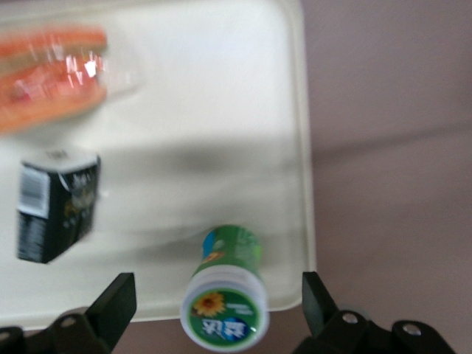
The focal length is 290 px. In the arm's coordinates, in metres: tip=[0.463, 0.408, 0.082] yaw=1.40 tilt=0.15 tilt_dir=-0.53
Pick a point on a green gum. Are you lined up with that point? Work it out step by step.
Green gum: at (225, 291)
Spot straight below the gripper: (233, 211)
Gap right in the picture ≈ 0.001 m
Gap up in the picture ≈ -0.016 m
Picture right, in the arm's axes = (cos(yaw), sin(yaw)) = (cos(1.40), sin(1.40)) = (0.170, 0.985)
Picture up, in the arm's axes = (-sin(yaw), cos(yaw)) = (-0.985, 0.170)
Move = gap right × picture right + gap up × picture up = 0.001 × (0.170, 0.985) + (-0.016) × (-0.985, 0.170) = (0.016, -0.002) m
Goal = tip + move = (0.463, 0.408) + (0.016, -0.002) = (0.479, 0.406) m
Distance to move = √(0.016² + (-0.002)²) = 0.016 m
Lined up (within 0.02 m)? 0.016 < 0.02, so yes
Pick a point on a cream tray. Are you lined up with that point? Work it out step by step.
Cream tray: at (206, 111)
Spot straight below the gripper: (233, 211)
Gap right in the picture ≈ -0.020 m
Gap up in the picture ≈ 0.084 m
Picture right, in the arm's axes = (cos(yaw), sin(yaw)) = (cos(1.40), sin(1.40)) = (0.170, 0.985)
Picture up, in the arm's axes = (-sin(yaw), cos(yaw)) = (-0.985, 0.170)
Move = gap right × picture right + gap up × picture up = -0.020 × (0.170, 0.985) + 0.084 × (-0.985, 0.170) = (-0.086, -0.005) m
Goal = tip + move = (0.463, 0.408) + (-0.086, -0.005) = (0.377, 0.403) m
Distance to move = √((-0.086)² + (-0.005)²) = 0.086 m
Lined up (within 0.02 m)? 0.086 ≥ 0.02, so no
